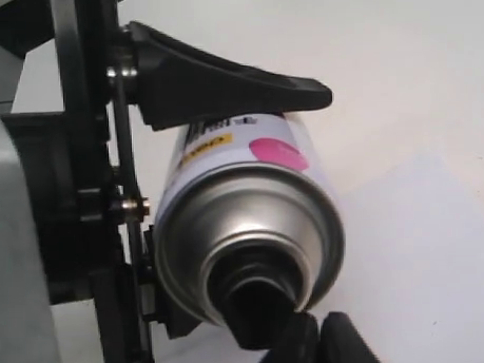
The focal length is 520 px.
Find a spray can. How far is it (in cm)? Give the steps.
Location: (250, 237)
Edge pixels: (155, 247), (339, 217)
Apparent size = sqrt((339 - 155)^2 + (247 - 217)^2) = 186 px
True size ≈ 5.7 cm
Depth = focal length * true size / apparent size = 520 * 5.7 / 186 = 15.9 cm
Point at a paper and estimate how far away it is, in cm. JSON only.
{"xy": [440, 303], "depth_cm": 27.2}
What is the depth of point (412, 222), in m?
0.310
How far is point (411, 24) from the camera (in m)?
0.435
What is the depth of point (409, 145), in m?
0.351
